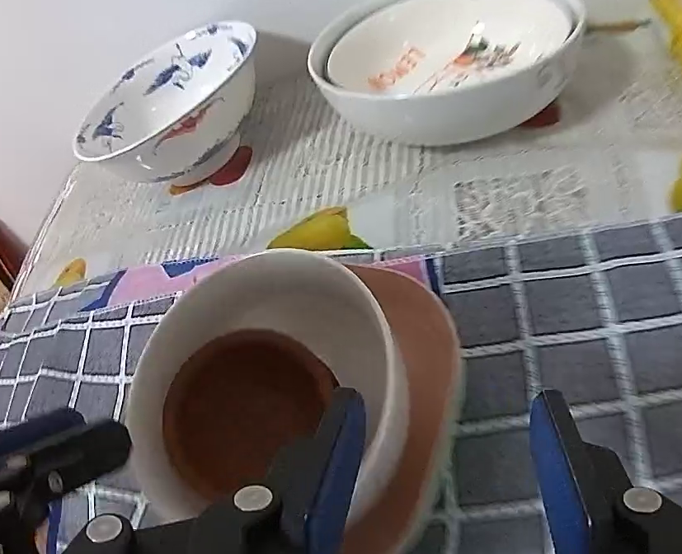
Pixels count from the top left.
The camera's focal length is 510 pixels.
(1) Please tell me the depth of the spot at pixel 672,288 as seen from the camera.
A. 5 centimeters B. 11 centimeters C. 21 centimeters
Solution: C
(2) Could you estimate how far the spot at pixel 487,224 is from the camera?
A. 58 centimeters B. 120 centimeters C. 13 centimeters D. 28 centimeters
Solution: D
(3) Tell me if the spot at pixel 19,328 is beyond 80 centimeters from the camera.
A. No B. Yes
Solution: A
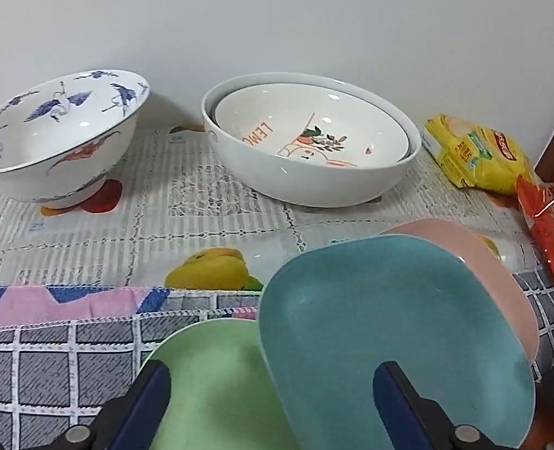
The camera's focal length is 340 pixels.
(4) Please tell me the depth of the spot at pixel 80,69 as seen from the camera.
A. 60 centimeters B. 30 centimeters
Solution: B
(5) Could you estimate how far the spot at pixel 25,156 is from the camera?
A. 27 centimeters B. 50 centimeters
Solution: A
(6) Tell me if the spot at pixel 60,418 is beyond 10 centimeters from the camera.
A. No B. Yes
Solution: B
